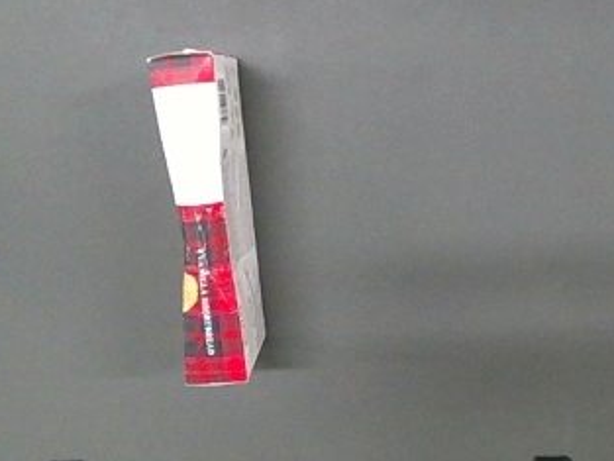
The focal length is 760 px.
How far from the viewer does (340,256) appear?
0.540m

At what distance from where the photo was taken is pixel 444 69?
0.506 metres

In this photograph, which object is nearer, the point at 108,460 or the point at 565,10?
the point at 565,10

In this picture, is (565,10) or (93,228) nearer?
(565,10)

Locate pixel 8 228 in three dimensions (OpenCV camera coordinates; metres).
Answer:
(-0.210, -0.002, 0.552)

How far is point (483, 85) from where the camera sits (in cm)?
50.6

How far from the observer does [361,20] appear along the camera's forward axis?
503 millimetres

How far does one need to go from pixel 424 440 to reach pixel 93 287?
268 mm

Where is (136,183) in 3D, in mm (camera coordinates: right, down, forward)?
(-118, -33, 539)

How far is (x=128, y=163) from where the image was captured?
1.759 feet

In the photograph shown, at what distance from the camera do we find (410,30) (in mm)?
502

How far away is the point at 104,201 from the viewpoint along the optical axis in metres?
0.543

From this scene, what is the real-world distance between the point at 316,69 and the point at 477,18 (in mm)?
112

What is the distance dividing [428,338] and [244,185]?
0.573 ft

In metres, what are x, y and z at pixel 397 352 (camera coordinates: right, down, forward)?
(0.066, 0.089, 0.553)

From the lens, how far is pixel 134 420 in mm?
578

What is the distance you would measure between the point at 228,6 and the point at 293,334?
233mm

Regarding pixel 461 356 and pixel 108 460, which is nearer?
pixel 461 356

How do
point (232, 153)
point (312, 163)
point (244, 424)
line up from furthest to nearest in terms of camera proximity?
point (244, 424) > point (312, 163) > point (232, 153)

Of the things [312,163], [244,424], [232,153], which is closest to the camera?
[232,153]

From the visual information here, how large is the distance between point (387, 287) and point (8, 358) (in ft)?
0.926

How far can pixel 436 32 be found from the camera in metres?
0.501

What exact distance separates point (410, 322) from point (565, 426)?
0.146 metres
